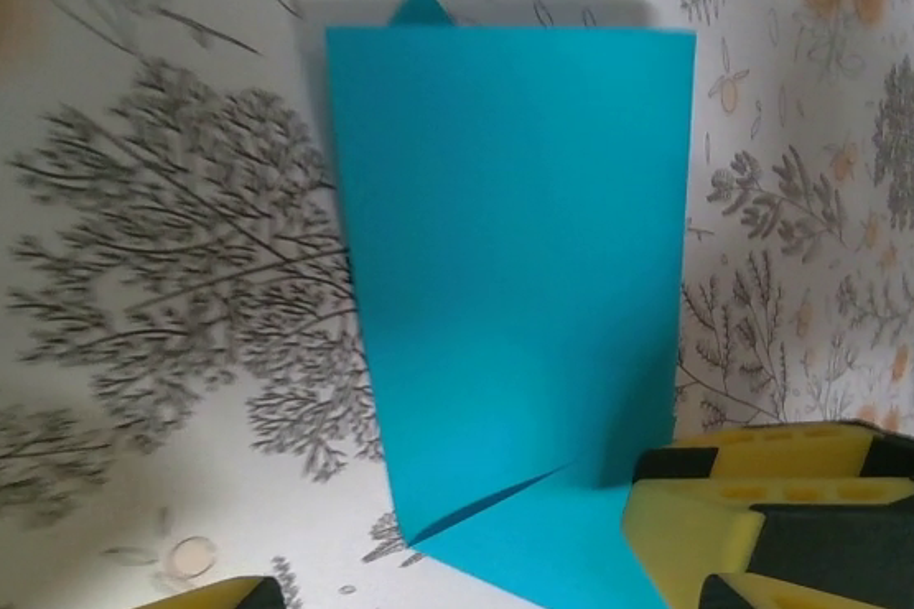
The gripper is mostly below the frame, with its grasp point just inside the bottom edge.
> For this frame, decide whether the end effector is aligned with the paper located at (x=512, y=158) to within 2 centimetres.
No.
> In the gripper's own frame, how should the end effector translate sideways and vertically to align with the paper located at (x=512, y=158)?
Right by 0.005 metres; up by 0.053 metres.
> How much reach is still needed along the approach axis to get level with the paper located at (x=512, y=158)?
0.074 metres.
